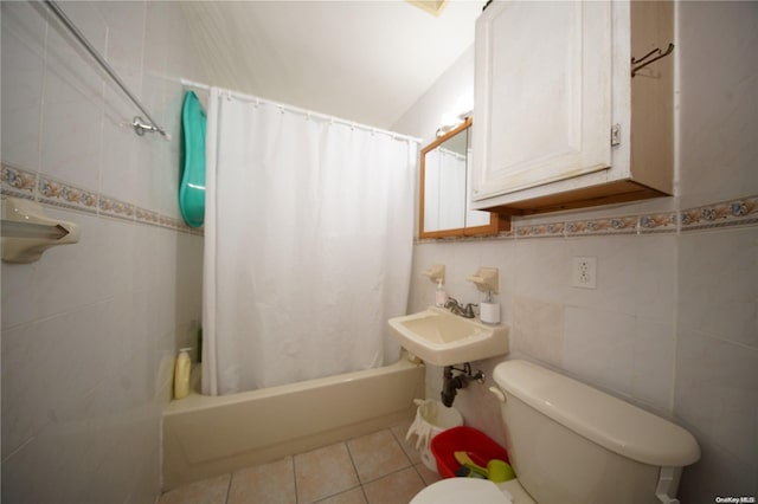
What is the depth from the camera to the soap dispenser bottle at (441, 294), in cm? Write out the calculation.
Edge pixels: (441, 278), (440, 307)
Actual span across the line of sight ≈ 16.1 cm
Apparent span = sqrt((441 - 440)^2 + (307 - 278)^2) = 29 px
Focal length ≈ 220 px
Depth = focal length * actual span / apparent span = 220 * 16.1 / 29 = 122.1 cm
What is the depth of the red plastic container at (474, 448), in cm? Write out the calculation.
Edge pixels: (436, 468), (505, 449)
Actual span across the line of sight ≈ 32.8 cm
Apparent span = sqrt((505 - 436)^2 + (468 - 449)^2) = 72 px
Depth = focal length * actual span / apparent span = 220 * 32.8 / 72 = 100.2 cm
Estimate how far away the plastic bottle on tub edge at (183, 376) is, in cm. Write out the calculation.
Edge pixels: (184, 348), (180, 399)
Actual span across the line of sight ≈ 25.5 cm
Apparent span = sqrt((184 - 180)^2 + (399 - 348)^2) = 51 px
Depth = focal length * actual span / apparent span = 220 * 25.5 / 51 = 110.0 cm
